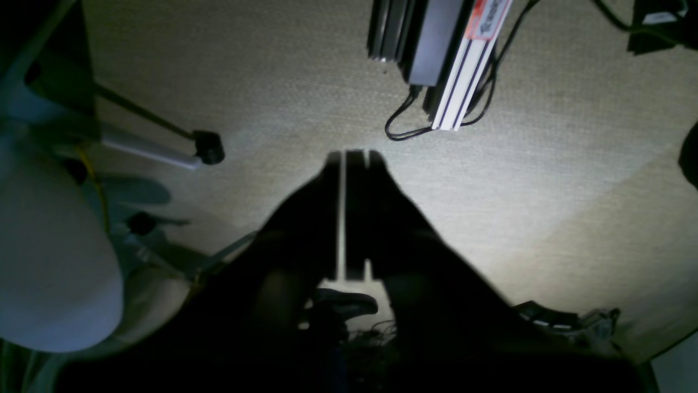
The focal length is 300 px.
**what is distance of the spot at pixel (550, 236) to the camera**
About 1035 millimetres from the camera.

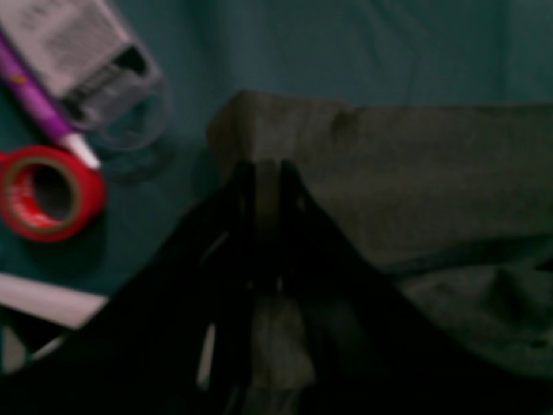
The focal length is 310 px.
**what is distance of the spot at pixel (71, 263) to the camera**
About 170 millimetres from the camera.

